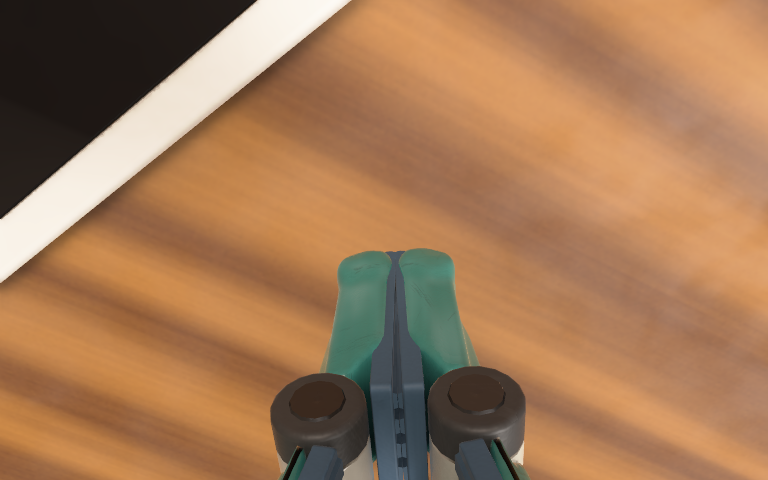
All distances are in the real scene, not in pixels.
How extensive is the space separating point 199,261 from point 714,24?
0.560ft

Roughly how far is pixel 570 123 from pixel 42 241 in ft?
0.549

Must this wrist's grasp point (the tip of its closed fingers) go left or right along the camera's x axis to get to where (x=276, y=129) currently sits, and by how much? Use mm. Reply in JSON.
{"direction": "left", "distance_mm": 35}

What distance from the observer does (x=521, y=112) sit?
0.626ft

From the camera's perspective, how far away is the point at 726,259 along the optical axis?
0.702ft

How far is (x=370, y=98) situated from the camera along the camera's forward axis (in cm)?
18.9

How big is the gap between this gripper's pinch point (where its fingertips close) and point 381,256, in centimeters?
1.6

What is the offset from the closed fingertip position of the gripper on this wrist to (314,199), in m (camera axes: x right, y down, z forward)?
(-0.025, -0.032, 0.070)

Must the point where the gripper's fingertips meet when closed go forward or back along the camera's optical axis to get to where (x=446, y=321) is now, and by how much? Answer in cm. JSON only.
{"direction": "back", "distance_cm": 1.8}

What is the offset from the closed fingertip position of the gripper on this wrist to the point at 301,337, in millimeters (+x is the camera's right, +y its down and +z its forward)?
(-33, 16, 96)

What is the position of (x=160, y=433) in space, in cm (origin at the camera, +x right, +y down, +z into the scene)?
(-8.8, 7.6, 25.4)

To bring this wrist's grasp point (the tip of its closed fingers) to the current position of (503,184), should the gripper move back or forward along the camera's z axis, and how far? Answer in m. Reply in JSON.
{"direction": "forward", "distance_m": 0.067}

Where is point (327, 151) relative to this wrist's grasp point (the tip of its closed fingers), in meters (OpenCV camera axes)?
(-0.020, -0.046, 0.062)

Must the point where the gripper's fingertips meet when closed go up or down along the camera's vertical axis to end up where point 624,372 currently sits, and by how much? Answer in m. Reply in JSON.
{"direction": "down", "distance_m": 0.029}

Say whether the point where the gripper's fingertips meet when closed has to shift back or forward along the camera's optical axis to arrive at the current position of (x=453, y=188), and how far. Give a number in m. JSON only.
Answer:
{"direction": "forward", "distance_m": 0.068}

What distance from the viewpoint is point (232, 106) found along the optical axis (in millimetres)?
191

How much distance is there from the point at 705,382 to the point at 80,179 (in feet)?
0.741

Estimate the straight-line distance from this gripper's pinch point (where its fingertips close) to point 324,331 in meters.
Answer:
0.099

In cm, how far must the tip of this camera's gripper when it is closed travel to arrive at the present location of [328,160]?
8.0

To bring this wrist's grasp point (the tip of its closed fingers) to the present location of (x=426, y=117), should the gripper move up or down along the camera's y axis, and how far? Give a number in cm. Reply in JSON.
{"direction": "up", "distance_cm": 5.6}
